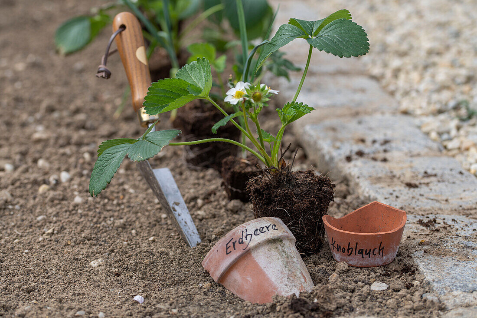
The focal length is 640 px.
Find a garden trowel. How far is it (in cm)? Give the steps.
Location: (137, 92)
Edge pixels: (120, 14), (191, 245)
Apparent size = sqrt((191 - 120)^2 + (245 - 14)^2) = 242 px
Physical size ≈ 26.1 cm
Distance = focal length * physical size / apparent size = 640 * 26.1 / 242 = 69.0 cm
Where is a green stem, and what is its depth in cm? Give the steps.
Location: (220, 140)
Edge pixels: (168, 143), (264, 159)
Apparent size = sqrt((264 - 168)^2 + (159 - 143)^2) = 97 px
Physical size ≈ 9.0 cm
Distance = focal length * physical size / apparent size = 640 * 9.0 / 97 = 59.4 cm
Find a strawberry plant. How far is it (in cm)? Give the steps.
Location: (238, 95)
Edge pixels: (91, 176), (364, 30)
Apparent size = sqrt((364 - 91)^2 + (176 - 30)^2) = 310 px
Physical size ≈ 28.7 cm
Distance = focal length * physical size / apparent size = 640 * 28.7 / 310 = 59.3 cm
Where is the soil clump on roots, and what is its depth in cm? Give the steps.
Location: (295, 203)
Edge pixels: (261, 175), (324, 240)
Apparent size = sqrt((324 - 261)^2 + (240 - 175)^2) = 91 px
Physical size ≈ 8.8 cm
Distance = focal length * physical size / apparent size = 640 * 8.8 / 91 = 61.9 cm
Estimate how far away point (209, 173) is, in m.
0.838
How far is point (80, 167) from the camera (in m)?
0.857
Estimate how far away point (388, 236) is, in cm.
59.1
